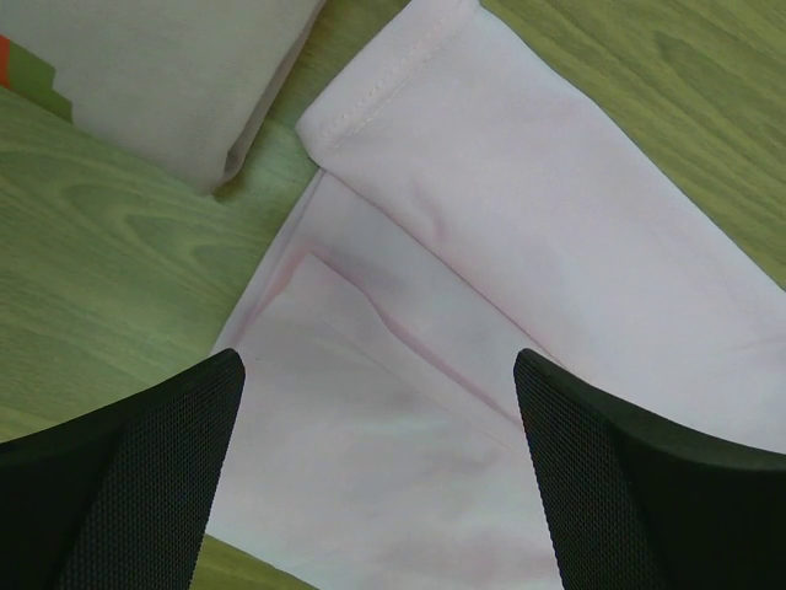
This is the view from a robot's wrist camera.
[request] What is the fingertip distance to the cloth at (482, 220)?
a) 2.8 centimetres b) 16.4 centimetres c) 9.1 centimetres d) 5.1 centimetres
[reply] c
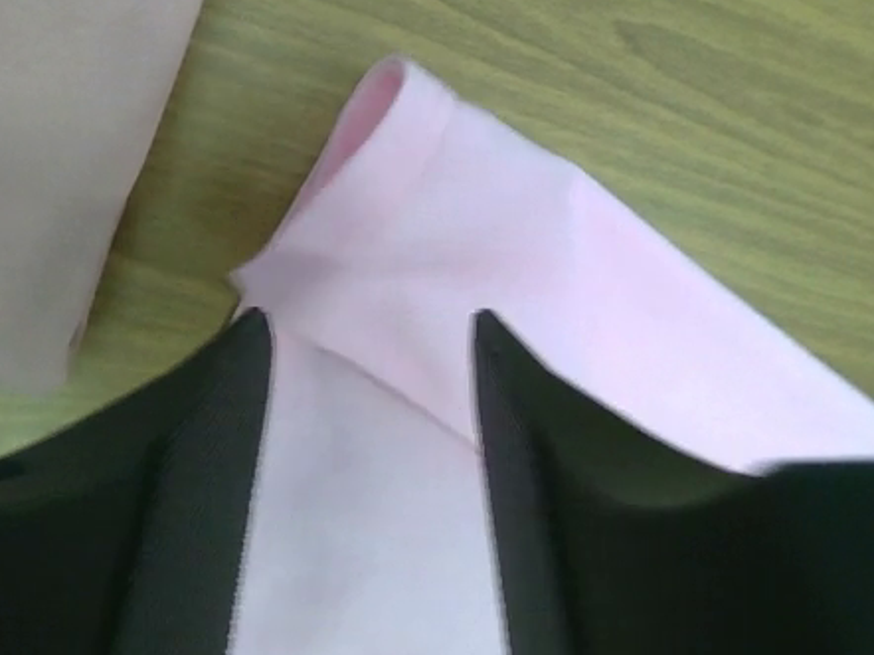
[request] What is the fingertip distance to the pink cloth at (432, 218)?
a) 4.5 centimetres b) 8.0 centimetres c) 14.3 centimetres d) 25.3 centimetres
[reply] b
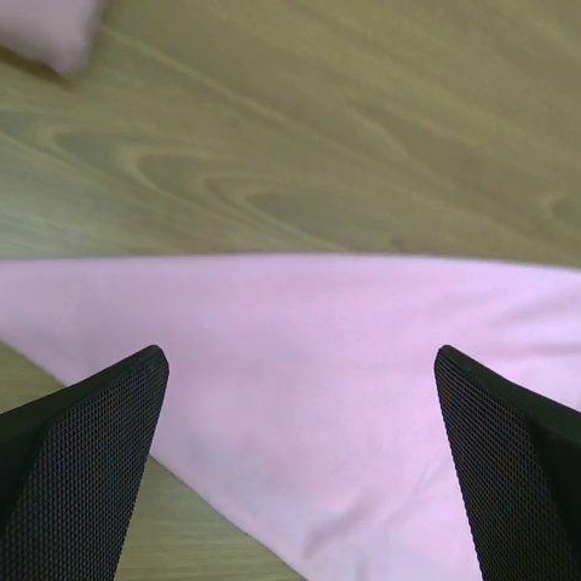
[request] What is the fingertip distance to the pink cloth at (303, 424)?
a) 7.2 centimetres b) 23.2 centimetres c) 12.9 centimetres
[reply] c
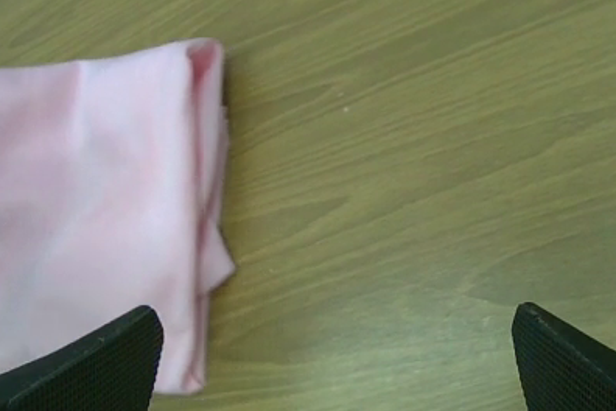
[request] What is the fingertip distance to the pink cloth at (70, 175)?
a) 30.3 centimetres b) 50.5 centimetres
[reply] a
